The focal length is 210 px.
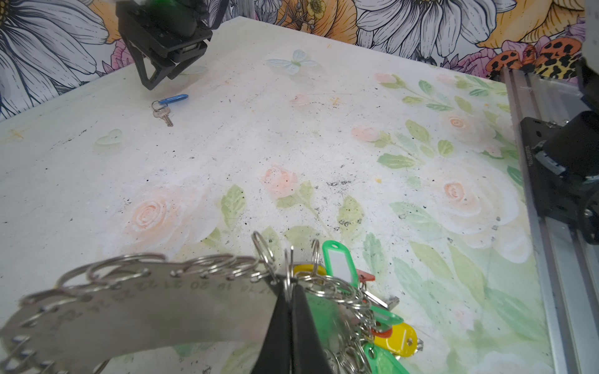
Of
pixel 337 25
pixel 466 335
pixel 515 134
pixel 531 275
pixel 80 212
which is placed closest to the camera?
pixel 466 335

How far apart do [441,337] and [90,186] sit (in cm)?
39.8

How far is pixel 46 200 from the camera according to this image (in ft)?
0.80

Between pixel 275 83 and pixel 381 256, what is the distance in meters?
0.34

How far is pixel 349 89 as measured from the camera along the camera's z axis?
0.41 meters

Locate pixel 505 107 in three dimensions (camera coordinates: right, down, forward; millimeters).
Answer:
(391, -124, 385)

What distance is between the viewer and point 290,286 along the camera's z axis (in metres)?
0.09

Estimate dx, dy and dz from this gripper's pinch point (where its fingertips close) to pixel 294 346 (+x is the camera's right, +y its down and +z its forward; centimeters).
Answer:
(0.1, -0.4, -3.0)

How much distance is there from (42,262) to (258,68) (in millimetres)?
421

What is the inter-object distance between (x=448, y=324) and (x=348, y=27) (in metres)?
0.66

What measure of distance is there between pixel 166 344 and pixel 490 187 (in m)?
0.39

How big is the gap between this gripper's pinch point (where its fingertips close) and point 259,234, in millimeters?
130

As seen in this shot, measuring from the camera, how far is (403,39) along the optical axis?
0.55 metres

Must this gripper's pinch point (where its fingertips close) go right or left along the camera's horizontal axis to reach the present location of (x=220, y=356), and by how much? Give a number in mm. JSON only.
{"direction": "left", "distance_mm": 55}

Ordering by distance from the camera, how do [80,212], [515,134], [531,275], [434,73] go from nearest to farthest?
[531,275], [80,212], [515,134], [434,73]

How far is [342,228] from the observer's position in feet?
0.76

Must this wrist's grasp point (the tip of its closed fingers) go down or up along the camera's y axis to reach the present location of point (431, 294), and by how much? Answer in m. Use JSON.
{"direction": "down", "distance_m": 0.049}

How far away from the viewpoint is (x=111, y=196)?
25.0 centimetres

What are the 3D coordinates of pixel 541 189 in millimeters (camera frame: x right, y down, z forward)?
(312, 11, 263)

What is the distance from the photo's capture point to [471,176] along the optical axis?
0.28 metres

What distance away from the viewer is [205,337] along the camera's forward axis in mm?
168

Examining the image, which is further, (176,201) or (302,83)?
(302,83)

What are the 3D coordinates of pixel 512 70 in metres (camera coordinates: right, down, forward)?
(0.501, -0.231, 0.475)

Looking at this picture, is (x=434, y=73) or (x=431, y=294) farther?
(x=434, y=73)

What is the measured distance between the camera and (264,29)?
58.4 cm

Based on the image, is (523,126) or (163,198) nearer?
(163,198)

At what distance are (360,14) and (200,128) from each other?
0.52 metres
